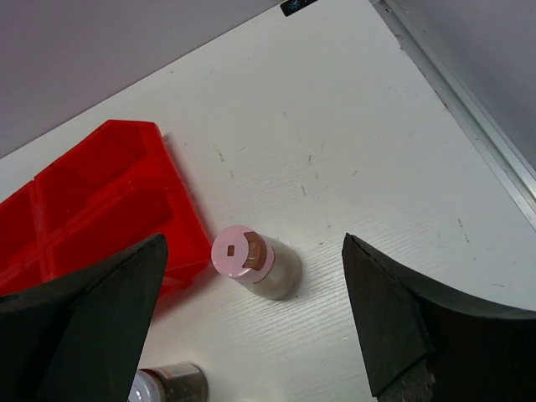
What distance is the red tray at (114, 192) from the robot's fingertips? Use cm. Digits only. 30.5
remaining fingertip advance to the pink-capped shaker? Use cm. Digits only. 5.6
